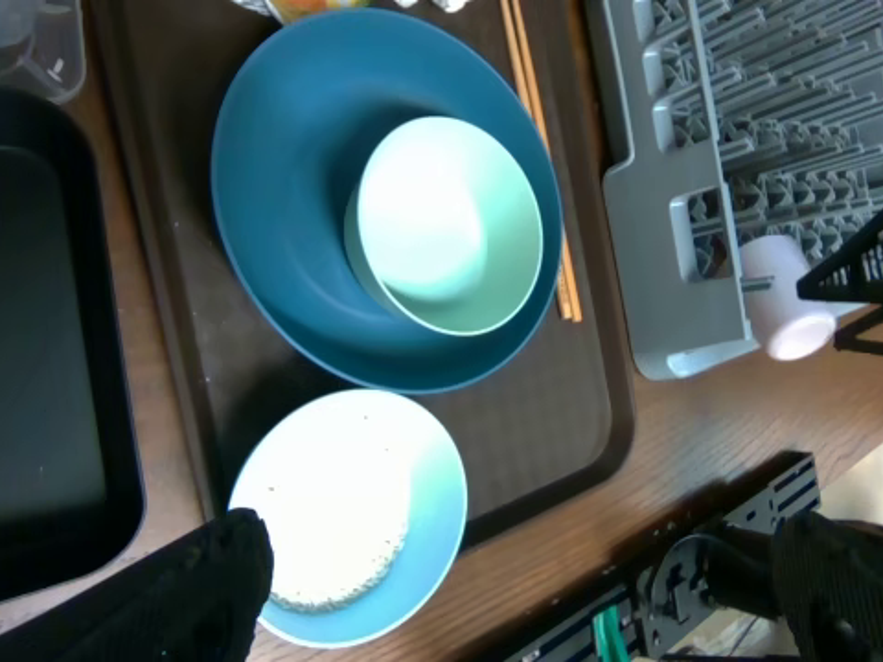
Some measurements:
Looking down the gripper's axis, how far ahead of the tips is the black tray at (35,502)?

11.6 cm

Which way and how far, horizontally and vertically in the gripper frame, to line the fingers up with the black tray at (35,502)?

20.0 cm to the left, then 9.8 cm down

